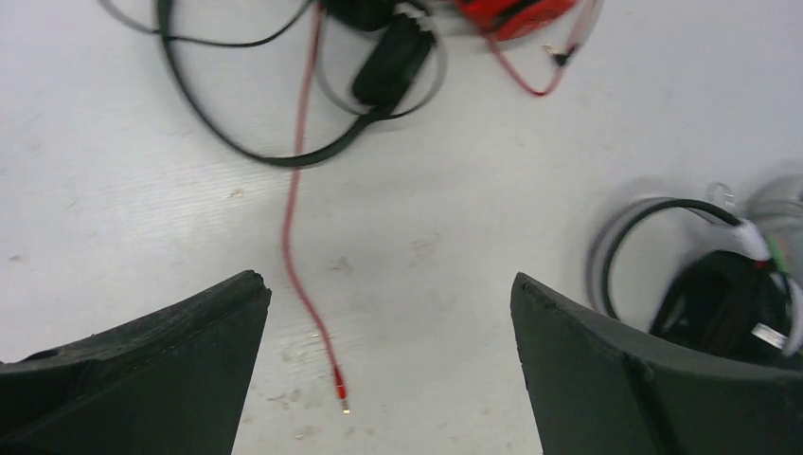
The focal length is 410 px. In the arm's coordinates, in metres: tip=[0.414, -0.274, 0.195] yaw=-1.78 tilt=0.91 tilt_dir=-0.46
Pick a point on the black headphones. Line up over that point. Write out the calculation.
Black headphones: pixel (394, 62)
Where the gripper would land: (324, 251)
Gap right in the picture ≈ 0.034 m
Gap up in the picture ≈ 0.124 m
Picture right, in the arm's axes = (cos(yaw), sin(yaw)) = (cos(-1.78), sin(-1.78)) = (-0.208, -0.978)
Picture up, in the arm's axes = (-sin(yaw), cos(yaw)) = (0.978, -0.208)
Move = gap right × picture right + gap up × picture up = 0.034 × (-0.208, -0.978) + 0.124 × (0.978, -0.208) = (0.114, -0.059) m
Target = tip + move = (0.414, -0.274) + (0.114, -0.059) = (0.528, -0.333) m
Distance to move = √(0.114² + (-0.059)²) = 0.128 m
Lined up before moving (within 0.02 m)? 0.128 ≥ 0.02, so no
